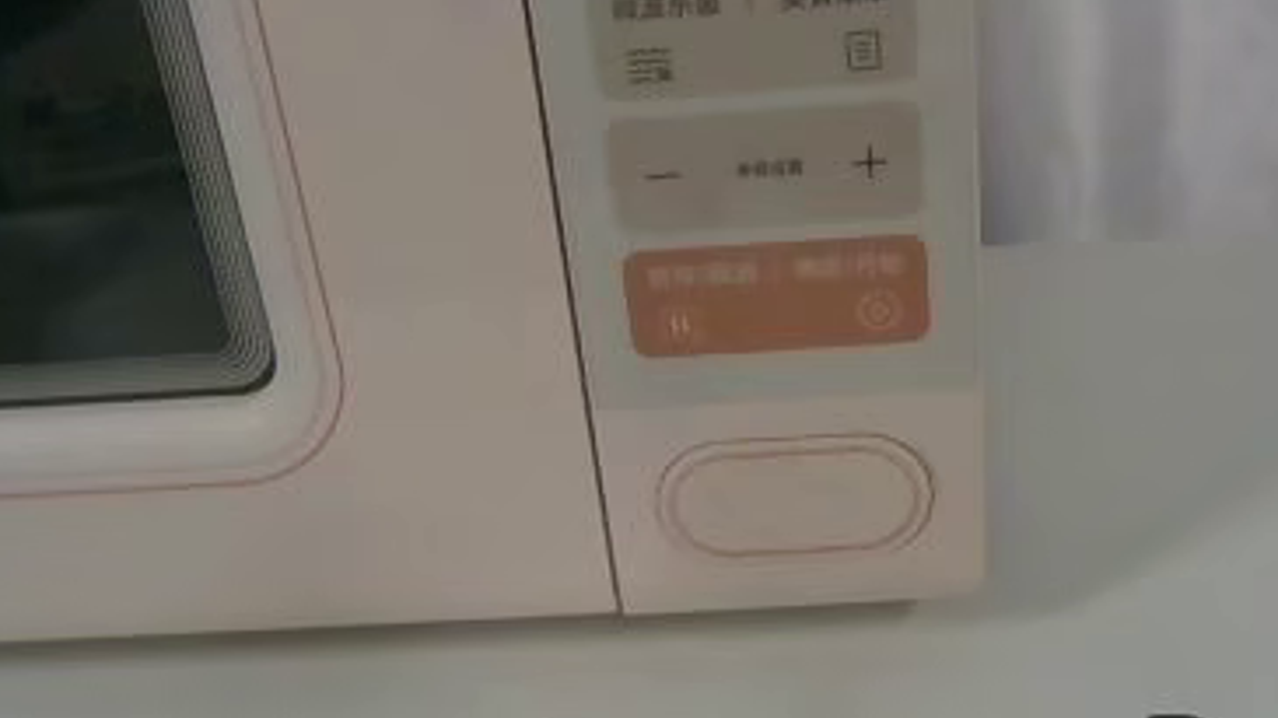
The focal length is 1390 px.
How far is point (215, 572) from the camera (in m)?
0.304
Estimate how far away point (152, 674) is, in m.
0.315
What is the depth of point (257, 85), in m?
0.258
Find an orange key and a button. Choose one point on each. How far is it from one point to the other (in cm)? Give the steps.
Orange key: pixel (779, 299), depth ~ 27.2 cm
Button: pixel (796, 499), depth ~ 29.2 cm
Gap in the image plane ~ 4.2 cm
Depth gap = 29.2 - 27.2 = 2.0 cm
Straight-line distance = sqrt(gap in the image plane**2 + depth gap**2) = sqrt(4.2**2 + 2.0**2) = 4.7 cm
